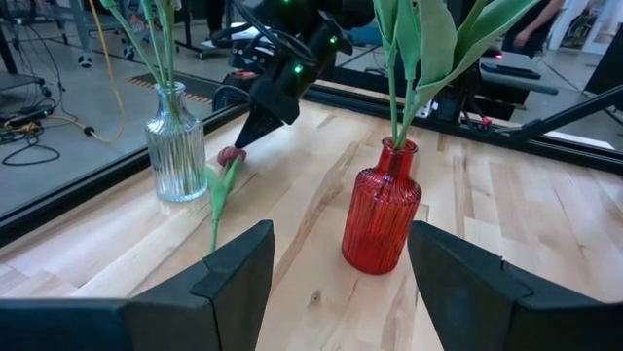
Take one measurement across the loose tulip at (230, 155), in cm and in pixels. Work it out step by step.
True size ≈ 3.9 cm
Opposite edges: (217, 160), (244, 150)
Size in pixels = √((244 - 217)² + (160 - 150)²) = 29 px
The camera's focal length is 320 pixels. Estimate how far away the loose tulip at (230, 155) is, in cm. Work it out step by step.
Distance = focal length × true size / size in pixels = 320 × 3.9 / 29 = 43.0 cm
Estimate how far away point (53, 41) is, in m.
3.917
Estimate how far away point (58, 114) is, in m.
2.450
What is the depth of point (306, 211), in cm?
37.8
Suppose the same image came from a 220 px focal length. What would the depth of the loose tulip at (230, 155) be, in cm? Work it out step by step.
Distance = focal length × true size / size in pixels = 220 × 3.9 / 29 = 29.6 cm
